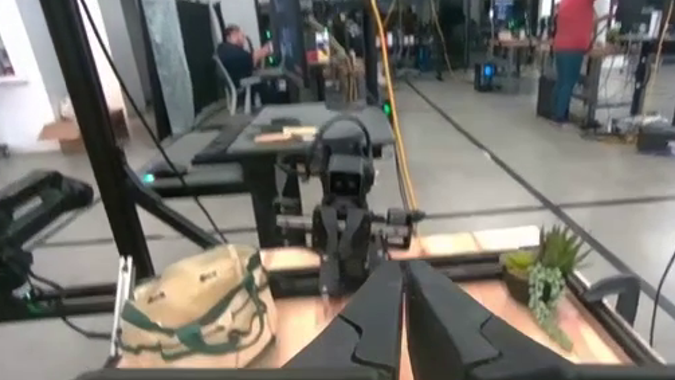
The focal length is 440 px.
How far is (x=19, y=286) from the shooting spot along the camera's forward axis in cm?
78.0

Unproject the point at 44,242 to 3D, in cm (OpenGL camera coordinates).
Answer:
(-204.3, -37.0, -314.2)

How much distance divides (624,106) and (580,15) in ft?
4.091

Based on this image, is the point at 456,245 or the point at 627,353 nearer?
the point at 627,353

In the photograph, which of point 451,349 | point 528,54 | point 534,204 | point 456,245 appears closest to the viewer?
point 451,349

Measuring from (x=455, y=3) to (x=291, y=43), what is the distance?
555.0cm

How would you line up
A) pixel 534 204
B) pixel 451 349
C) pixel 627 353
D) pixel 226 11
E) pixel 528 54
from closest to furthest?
pixel 451 349, pixel 627 353, pixel 534 204, pixel 226 11, pixel 528 54

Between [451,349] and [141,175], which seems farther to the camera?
[141,175]

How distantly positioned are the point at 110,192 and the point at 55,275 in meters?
2.461

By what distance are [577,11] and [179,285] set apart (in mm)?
5173

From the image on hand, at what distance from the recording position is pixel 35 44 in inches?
206.12

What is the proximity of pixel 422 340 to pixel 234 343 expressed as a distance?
0.503 m

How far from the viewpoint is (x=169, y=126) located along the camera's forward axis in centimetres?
540.0

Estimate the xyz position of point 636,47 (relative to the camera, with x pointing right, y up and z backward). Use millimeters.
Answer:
(3047, 1447, -4264)

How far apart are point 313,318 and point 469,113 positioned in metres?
5.658

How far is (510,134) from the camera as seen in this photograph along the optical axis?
15.758 feet

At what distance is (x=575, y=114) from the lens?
5102 mm

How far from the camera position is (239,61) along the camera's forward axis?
15.252 feet

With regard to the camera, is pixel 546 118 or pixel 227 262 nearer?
pixel 227 262

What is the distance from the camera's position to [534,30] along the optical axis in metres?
5.814

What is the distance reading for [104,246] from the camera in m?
3.009

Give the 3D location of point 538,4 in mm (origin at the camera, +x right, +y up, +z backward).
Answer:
(2679, 2456, -5673)

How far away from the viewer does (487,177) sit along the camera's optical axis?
11.977 feet
